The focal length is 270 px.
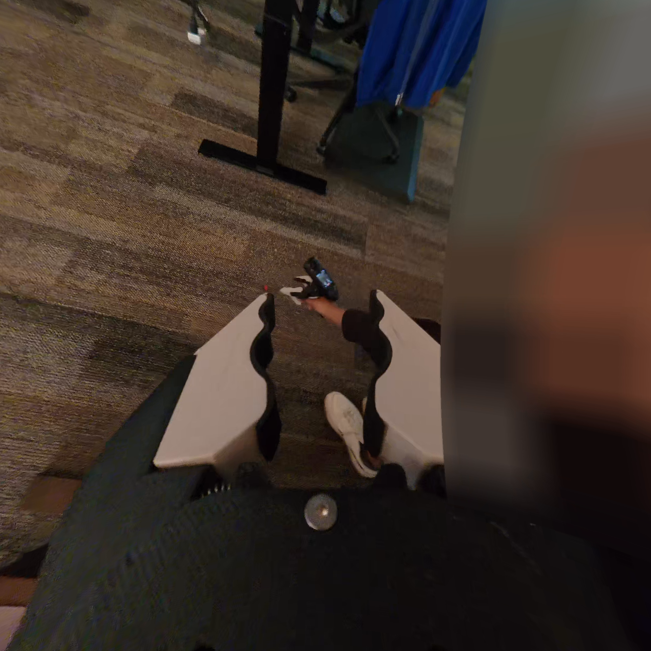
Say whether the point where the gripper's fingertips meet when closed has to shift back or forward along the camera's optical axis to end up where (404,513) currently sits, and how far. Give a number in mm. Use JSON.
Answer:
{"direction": "back", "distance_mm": 103}

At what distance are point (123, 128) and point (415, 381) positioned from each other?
1582mm

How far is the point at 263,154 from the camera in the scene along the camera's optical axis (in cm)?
115.1

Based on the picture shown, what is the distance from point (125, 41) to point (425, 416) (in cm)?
208.4

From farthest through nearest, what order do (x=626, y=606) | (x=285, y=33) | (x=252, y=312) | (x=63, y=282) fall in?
(x=63, y=282), (x=285, y=33), (x=626, y=606), (x=252, y=312)

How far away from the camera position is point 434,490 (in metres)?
0.063

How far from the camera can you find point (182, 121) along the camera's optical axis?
1.221 m

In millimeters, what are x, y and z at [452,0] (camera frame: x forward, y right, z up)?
(824, 382, 980)

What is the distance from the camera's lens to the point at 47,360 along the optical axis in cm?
77.6

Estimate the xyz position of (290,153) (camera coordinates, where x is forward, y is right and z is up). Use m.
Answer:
(1.333, -0.173, 0.841)

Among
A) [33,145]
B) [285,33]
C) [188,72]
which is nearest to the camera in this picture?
[285,33]

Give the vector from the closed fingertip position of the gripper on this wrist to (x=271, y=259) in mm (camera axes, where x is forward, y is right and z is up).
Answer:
(943, -216, 251)

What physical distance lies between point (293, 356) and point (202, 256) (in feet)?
1.660

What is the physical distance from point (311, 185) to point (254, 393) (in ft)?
4.466

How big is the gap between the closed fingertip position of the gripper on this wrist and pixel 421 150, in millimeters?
1898

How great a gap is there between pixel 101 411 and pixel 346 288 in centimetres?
89.9

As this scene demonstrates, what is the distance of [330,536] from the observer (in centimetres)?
4.7

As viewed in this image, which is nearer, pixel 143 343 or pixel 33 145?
pixel 143 343

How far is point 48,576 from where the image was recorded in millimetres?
45

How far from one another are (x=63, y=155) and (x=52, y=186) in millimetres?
149

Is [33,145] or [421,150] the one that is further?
[421,150]

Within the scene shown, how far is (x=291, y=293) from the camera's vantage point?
797mm

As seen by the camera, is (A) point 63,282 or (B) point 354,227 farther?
(B) point 354,227

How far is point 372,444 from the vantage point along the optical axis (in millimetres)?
79

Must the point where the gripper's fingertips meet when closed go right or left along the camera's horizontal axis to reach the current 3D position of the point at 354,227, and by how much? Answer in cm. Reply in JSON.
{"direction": "right", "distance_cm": 13.7}

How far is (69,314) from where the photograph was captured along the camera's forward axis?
2.730 ft

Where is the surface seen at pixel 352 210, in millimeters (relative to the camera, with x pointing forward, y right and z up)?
(1307, 127, 549)
